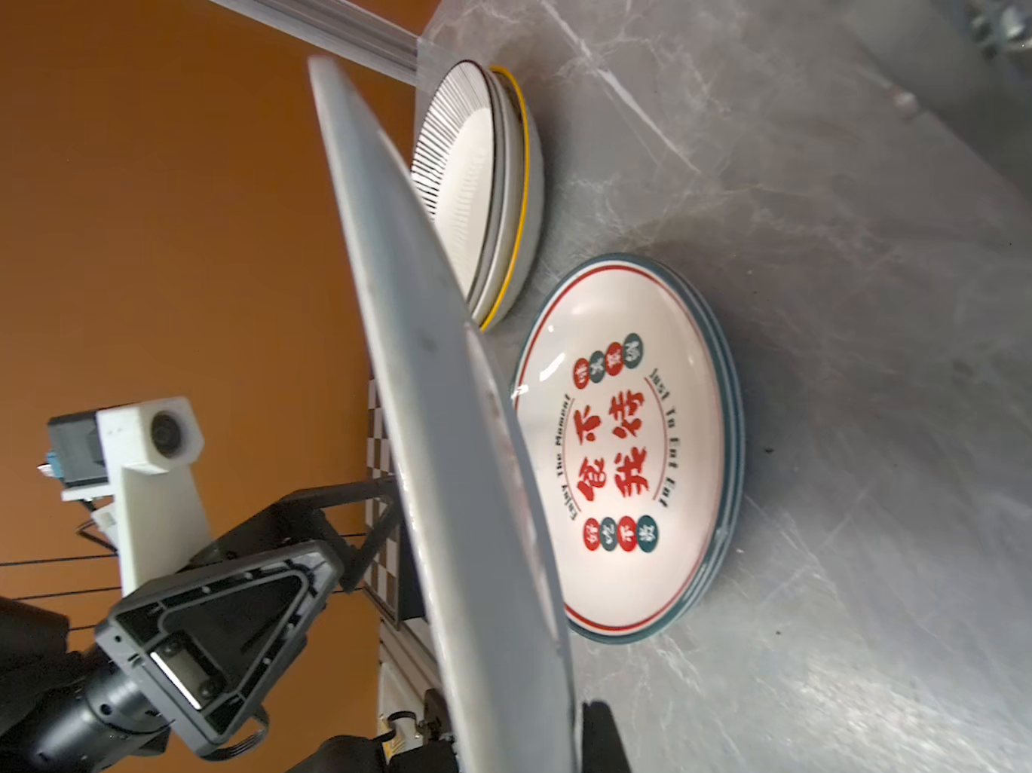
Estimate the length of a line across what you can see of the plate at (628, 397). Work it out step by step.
True size ≈ 18.4 cm
Edge pixels: (593, 260), (681, 614)
Size in pixels = √((681 − 593)² + (614 − 260)²) = 365 px
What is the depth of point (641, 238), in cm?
30.2
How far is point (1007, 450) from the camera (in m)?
0.161
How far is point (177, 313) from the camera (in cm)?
58.6
